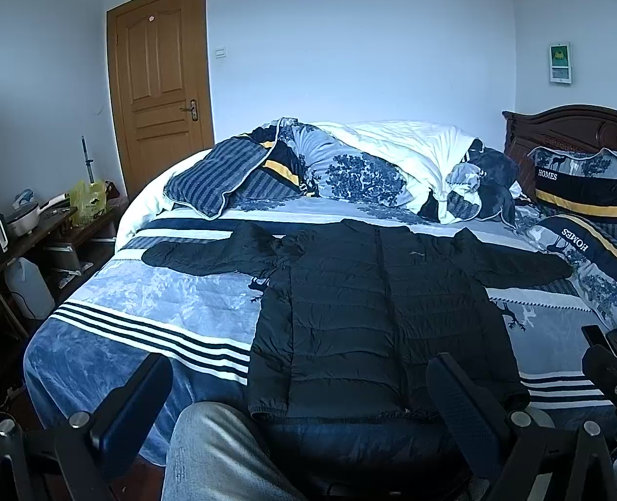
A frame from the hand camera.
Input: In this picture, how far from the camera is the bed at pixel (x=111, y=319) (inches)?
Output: 22.6 in
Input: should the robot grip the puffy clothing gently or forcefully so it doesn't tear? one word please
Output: gently
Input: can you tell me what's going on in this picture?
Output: a black puffer jacket is spread out on a bed with rumpled bedding and pillows behind it, with gripper arms and someone's jeans-clad leg in the foreground and a wooden door at the back of the room.
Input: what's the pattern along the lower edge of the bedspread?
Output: it has dark and white stripes running across it.
